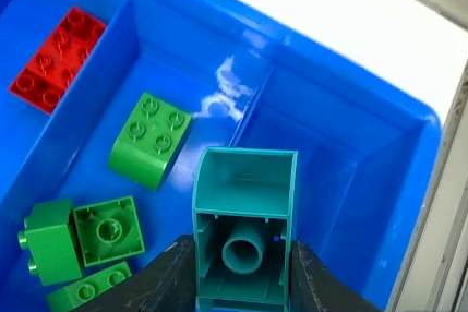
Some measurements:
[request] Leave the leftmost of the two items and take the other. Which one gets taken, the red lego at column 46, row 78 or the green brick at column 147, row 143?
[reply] the green brick
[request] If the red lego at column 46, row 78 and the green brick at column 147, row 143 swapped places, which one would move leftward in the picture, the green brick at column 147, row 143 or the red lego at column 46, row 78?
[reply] the green brick
